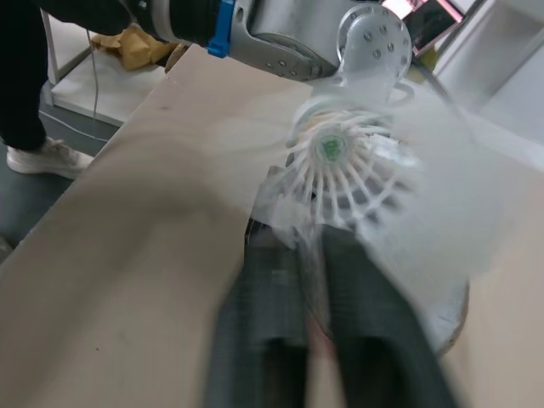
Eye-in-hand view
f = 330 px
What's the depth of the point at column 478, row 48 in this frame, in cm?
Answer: I'd say 97.8 cm.
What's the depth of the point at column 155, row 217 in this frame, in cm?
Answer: I'd say 26.6 cm.
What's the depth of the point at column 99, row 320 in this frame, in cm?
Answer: I'd say 20.6 cm.
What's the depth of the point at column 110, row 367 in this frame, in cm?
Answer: I'd say 19.3 cm.
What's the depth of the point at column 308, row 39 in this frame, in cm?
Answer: I'd say 21.0 cm.
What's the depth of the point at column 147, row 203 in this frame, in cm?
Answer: I'd say 27.2 cm.
